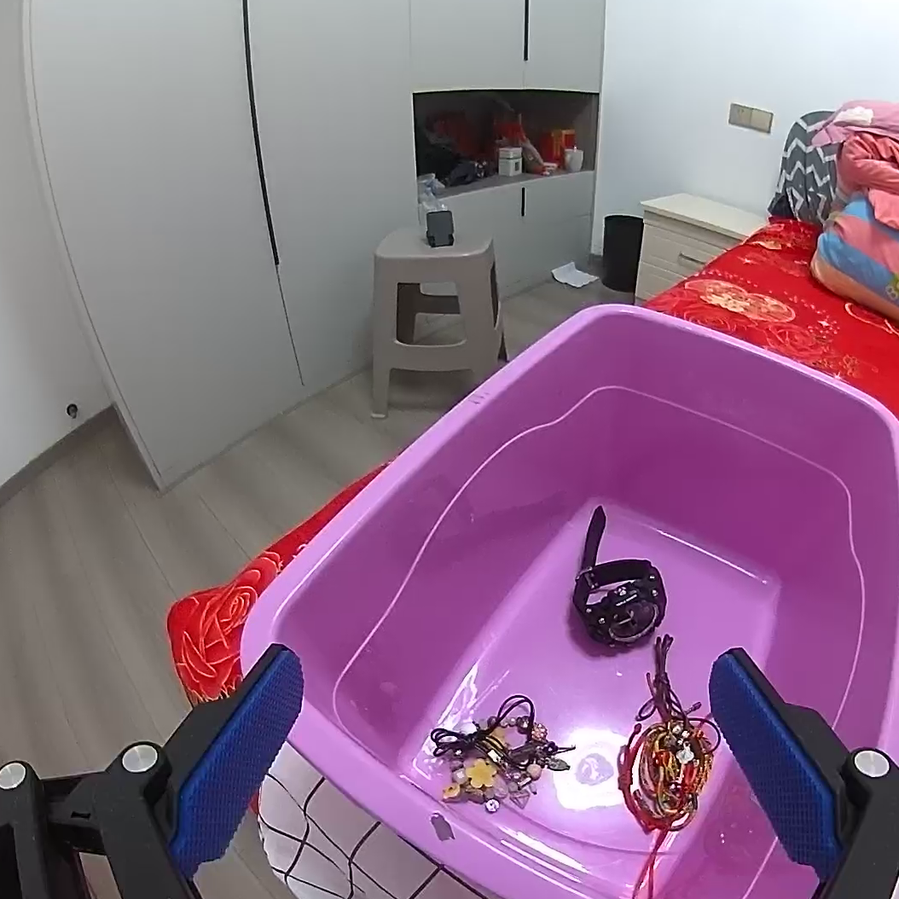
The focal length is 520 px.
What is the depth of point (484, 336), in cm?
129.9
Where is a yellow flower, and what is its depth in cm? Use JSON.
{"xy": [478, 774], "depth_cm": 30.8}
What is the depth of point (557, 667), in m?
0.367
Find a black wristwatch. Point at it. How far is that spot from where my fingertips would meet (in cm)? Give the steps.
Where the fingertips would meet: at (507, 640), depth ≈ 13.1 cm
Black wristwatch: at (618, 605), depth ≈ 35.5 cm
Ahead = object depth - fingertip depth = 35.5 - 13.1 = 22.4 cm
Right of the fingertips ≈ 7.7 cm
Down from the fingertips ≈ 3.5 cm
Distance = sqrt(ahead^2 + right^2 + down^2) = sqrt(22.4^2 + 7.7^2 + 3.5^2) = 23.9 cm
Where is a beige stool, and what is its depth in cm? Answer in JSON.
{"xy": [435, 302], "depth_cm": 138.4}
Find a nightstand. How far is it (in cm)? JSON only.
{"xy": [687, 234], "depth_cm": 155.2}
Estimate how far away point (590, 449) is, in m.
0.427
